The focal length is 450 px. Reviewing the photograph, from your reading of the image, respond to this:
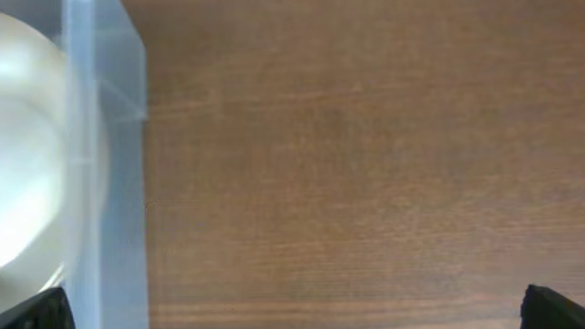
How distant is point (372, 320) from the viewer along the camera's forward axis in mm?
303

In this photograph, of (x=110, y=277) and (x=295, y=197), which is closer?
(x=110, y=277)

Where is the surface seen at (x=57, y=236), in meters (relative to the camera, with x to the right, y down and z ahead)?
(-0.145, 0.044, 0.273)

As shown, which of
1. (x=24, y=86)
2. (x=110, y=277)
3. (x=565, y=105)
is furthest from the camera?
(x=565, y=105)

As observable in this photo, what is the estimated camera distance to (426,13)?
0.348 metres

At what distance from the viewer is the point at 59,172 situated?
0.293 metres

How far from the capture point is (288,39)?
347mm

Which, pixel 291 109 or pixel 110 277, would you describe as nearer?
pixel 110 277

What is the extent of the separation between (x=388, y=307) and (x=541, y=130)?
17.0cm

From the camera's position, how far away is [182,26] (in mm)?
353

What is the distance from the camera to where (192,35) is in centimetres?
35.1

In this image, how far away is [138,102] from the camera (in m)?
0.325

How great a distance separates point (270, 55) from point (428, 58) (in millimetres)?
121

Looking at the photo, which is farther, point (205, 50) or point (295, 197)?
point (205, 50)

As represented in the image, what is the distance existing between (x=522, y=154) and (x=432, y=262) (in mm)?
102

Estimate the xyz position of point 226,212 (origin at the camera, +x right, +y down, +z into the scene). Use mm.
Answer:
(-47, 34, 321)

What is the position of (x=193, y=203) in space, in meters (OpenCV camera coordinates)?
(-0.072, 0.028, 0.323)

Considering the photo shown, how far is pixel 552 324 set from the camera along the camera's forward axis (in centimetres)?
8.5

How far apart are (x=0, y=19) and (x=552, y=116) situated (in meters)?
0.377

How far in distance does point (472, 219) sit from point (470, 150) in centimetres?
4.9

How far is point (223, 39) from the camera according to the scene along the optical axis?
34.9 cm

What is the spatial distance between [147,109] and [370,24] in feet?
0.608

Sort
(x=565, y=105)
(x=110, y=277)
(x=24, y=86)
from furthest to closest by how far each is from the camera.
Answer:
(x=565, y=105) → (x=24, y=86) → (x=110, y=277)
